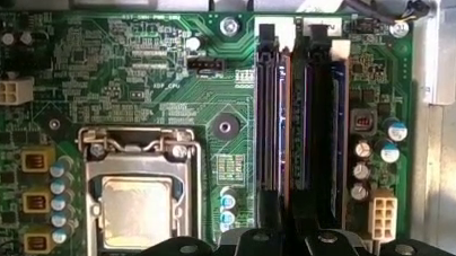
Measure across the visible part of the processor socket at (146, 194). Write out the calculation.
Real size ≈ 4.9 cm
Edges: (86, 199), (199, 191)
Size in the image = √((199 − 86)² + (199 − 191)²) = 113 px
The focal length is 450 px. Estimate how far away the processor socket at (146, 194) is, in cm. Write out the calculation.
Depth = focal length × real size / size in the image = 450 × 4.9 / 113 = 19.5 cm
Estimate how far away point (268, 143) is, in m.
0.169
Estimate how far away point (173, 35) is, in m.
0.192
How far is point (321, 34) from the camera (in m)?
0.174
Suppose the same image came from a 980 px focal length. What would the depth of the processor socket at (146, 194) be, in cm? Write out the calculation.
Depth = focal length × real size / size in the image = 980 × 4.9 / 113 = 42.5 cm
